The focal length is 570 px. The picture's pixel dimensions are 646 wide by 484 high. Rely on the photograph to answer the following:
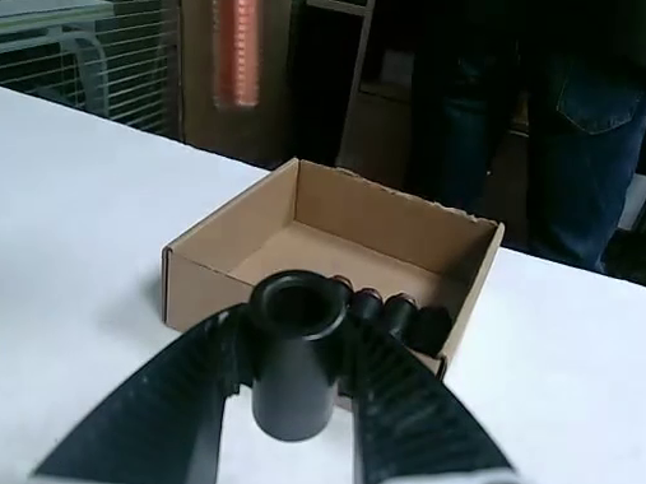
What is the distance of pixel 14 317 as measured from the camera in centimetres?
30.4

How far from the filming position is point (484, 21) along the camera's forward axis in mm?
811

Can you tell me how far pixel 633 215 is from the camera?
5.928 ft

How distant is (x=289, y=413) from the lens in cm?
13.1

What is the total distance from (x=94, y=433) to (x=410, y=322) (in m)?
0.25

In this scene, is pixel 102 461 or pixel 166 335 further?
pixel 166 335

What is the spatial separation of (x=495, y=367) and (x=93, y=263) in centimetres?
25.0

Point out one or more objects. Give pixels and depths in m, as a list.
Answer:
- upright black hollow sleeve (298, 384): 0.124 m

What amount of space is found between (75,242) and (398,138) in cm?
94.0

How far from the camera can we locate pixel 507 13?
0.79 metres

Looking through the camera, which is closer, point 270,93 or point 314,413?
point 314,413

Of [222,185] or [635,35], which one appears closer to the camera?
[222,185]

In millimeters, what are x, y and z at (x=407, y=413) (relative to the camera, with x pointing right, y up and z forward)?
(14, -29, 97)

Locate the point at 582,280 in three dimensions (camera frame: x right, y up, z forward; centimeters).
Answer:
(19.3, -2.9, 43.1)

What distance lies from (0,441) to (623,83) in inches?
32.05

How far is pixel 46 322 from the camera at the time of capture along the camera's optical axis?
1.000ft

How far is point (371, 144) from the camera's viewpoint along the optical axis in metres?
1.25

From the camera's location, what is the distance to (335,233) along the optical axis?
0.43 meters
